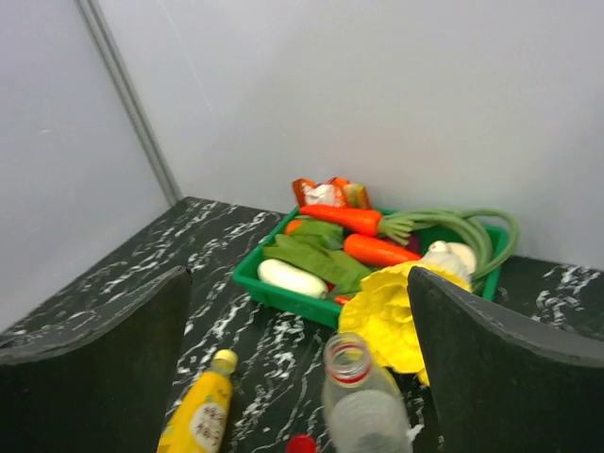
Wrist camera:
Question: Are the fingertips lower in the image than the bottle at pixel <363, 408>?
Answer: no

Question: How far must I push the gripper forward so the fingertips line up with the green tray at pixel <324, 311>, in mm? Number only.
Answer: 169

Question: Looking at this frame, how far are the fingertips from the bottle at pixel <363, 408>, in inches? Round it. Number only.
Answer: 7

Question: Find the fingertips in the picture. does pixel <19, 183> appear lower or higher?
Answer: higher

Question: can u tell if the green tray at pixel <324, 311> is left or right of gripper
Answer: right

